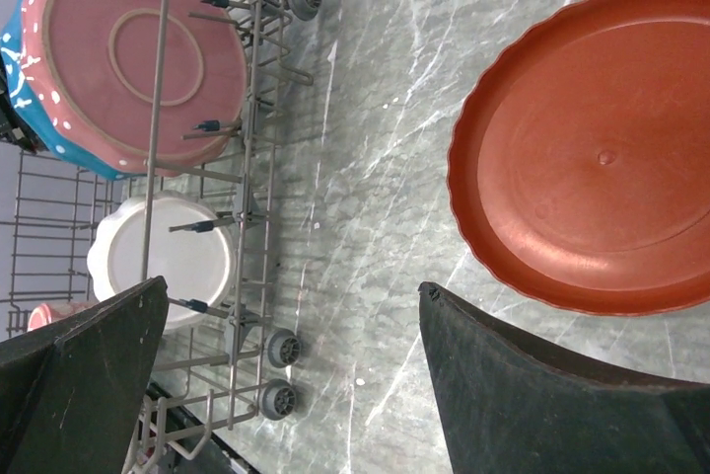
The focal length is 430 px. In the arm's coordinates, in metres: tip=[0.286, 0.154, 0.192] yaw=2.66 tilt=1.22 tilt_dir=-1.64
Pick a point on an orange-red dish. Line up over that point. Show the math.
Orange-red dish: pixel (582, 175)
Going straight down, the gripper lands at: (509, 297)
Gap right in the image ≈ 0.048 m
Gap up in the image ≈ 0.069 m
Image right, in the arm's axes = (cos(yaw), sin(yaw)) = (cos(2.66), sin(2.66)) = (-0.886, 0.463)
Image up, in the arm's axes = (-sin(yaw), cos(yaw)) = (-0.463, -0.886)
Move = gap right × image right + gap up × image up = 0.048 × (-0.886, 0.463) + 0.069 × (-0.463, -0.886) = (-0.074, -0.039) m
Target = tip + move = (0.286, 0.154) + (-0.074, -0.039) = (0.212, 0.115) m
Length of the move = √((-0.074)² + (-0.039)²) = 0.084 m
Lined up already (within 0.02 m)? 0.084 ≥ 0.02, so no
